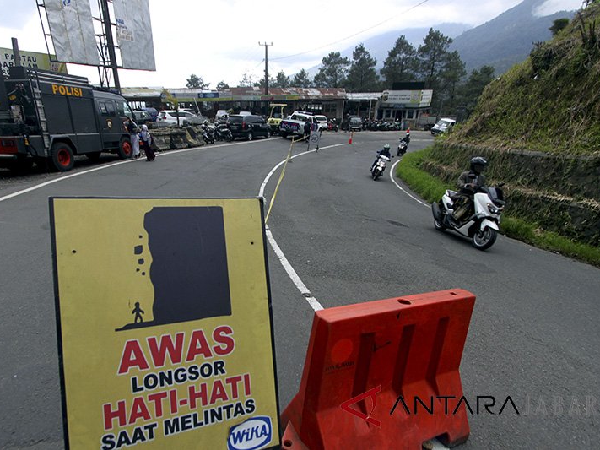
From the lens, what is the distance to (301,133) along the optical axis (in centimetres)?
2890

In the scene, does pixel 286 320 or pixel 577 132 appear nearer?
pixel 286 320

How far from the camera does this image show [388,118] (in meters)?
59.4

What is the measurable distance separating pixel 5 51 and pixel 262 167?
19498 mm

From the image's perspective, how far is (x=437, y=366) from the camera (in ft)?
7.87

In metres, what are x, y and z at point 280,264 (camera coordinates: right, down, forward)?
(-0.30, 0.59, 5.00)

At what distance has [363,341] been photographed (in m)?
2.07

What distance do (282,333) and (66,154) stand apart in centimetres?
1225

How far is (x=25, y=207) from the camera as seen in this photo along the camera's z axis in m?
7.22

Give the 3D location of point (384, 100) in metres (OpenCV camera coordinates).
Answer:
(14.25, -21.23, 57.33)

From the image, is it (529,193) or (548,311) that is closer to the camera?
(548,311)

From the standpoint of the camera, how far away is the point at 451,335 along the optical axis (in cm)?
238

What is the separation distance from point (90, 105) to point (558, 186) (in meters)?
15.1

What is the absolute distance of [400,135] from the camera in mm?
41302

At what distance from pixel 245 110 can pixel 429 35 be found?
49.9 metres

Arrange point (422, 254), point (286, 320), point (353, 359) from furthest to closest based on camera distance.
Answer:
point (422, 254) → point (286, 320) → point (353, 359)

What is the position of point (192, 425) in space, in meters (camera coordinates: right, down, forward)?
(-0.55, 1.02, 1.68)

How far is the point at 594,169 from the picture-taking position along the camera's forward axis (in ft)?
24.6

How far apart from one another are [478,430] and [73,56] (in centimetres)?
2259

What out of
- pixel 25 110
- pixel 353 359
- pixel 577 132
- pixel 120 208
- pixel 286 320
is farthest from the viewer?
pixel 25 110

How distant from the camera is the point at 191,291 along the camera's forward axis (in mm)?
1751

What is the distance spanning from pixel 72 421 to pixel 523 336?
401cm
